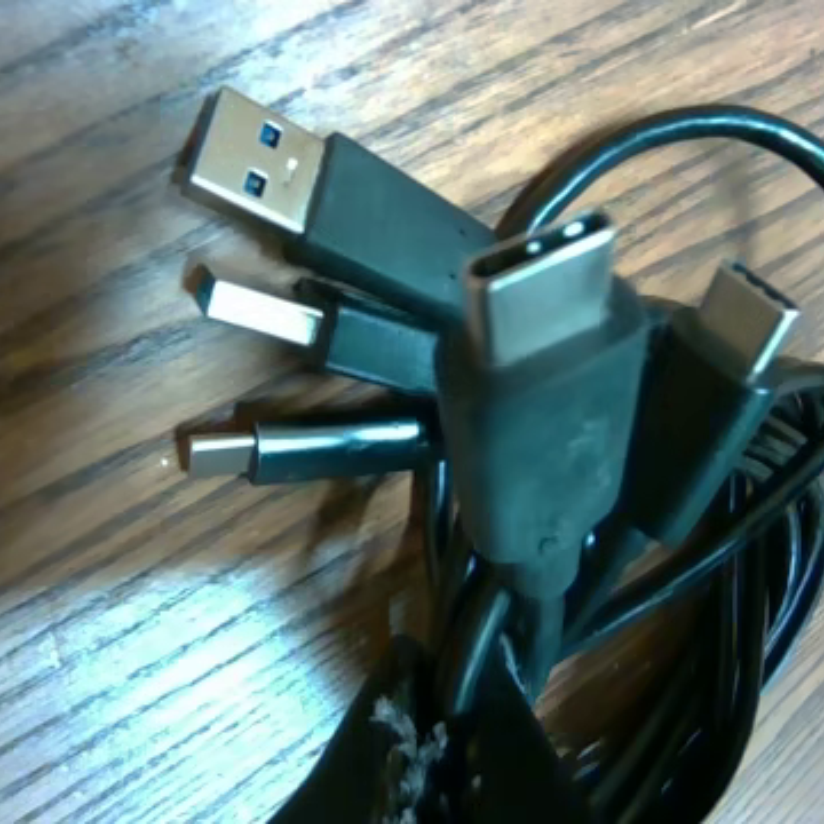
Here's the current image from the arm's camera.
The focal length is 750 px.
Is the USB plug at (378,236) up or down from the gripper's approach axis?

up

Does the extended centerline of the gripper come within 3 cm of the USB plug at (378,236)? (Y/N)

N

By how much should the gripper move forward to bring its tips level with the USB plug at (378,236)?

18 mm

